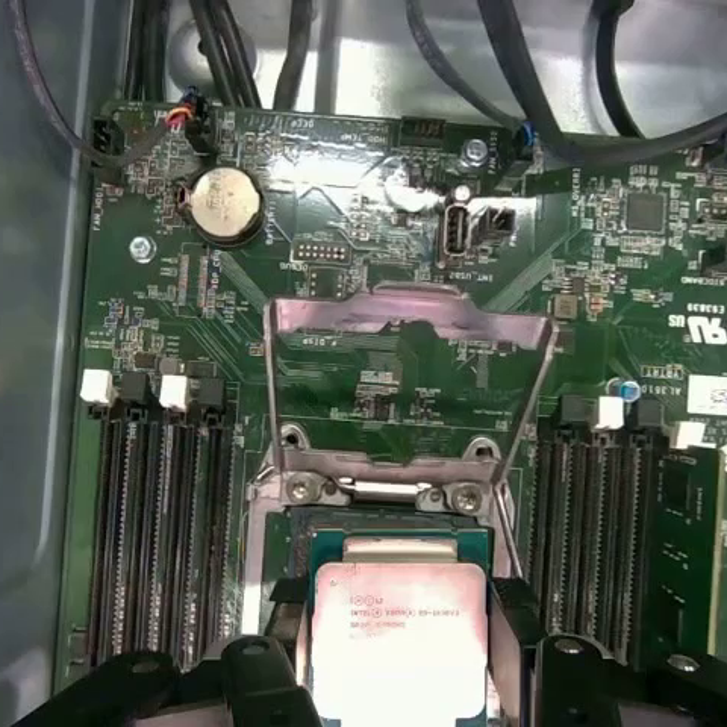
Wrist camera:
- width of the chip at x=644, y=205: 11 mm
